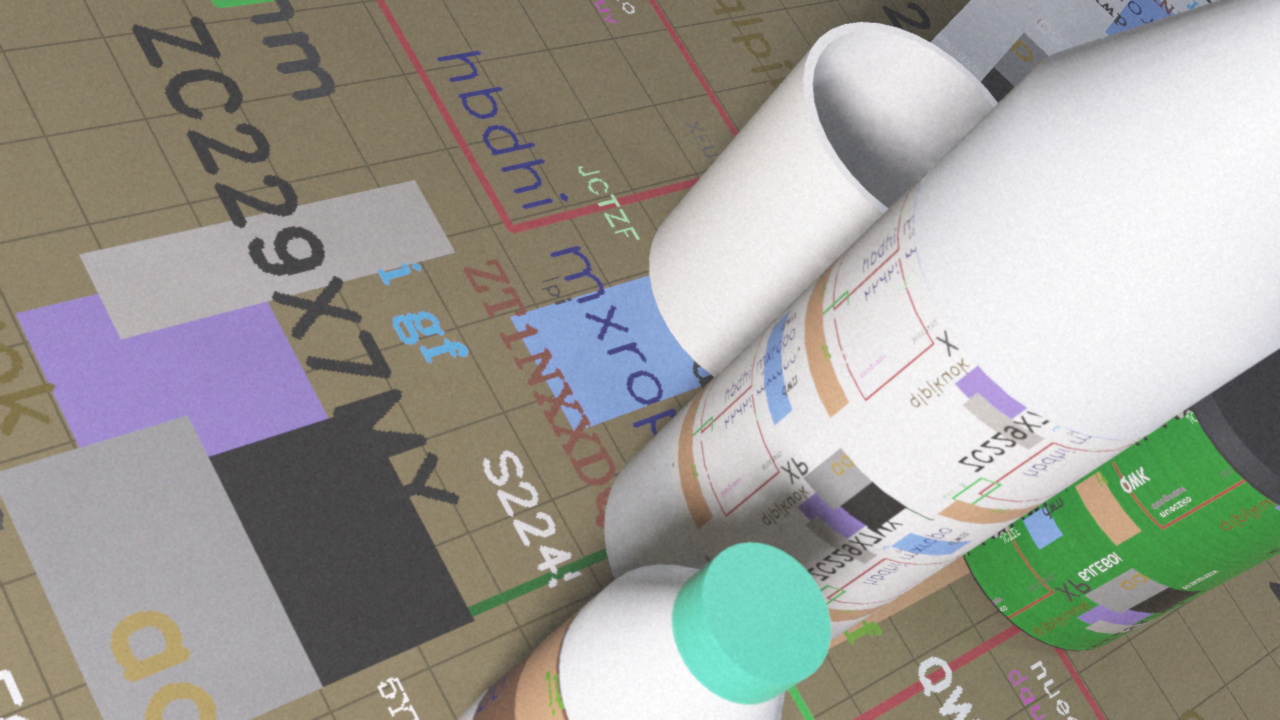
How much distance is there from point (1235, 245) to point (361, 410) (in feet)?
0.769

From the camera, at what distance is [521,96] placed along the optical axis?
0.525 metres

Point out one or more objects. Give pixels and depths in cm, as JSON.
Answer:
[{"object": "bottle", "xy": [675, 646], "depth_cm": 32.8}]

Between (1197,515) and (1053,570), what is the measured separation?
0.175ft

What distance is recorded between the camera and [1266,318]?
0.312m

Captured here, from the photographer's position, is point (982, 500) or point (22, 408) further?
point (22, 408)

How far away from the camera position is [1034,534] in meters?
0.485

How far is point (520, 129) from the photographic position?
518 millimetres

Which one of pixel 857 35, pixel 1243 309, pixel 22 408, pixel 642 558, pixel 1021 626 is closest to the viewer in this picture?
pixel 1243 309

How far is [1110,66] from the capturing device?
31.3 cm

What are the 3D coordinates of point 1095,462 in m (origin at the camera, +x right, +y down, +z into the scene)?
(0.100, 0.022, 0.354)

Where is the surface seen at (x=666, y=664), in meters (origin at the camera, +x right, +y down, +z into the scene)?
(0.005, 0.062, 0.328)

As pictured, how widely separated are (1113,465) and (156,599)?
261 millimetres

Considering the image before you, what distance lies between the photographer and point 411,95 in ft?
1.650

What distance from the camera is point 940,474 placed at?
1.175ft

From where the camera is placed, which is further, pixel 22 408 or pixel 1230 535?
pixel 1230 535

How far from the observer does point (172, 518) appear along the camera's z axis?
397mm

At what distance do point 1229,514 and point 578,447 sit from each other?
181mm
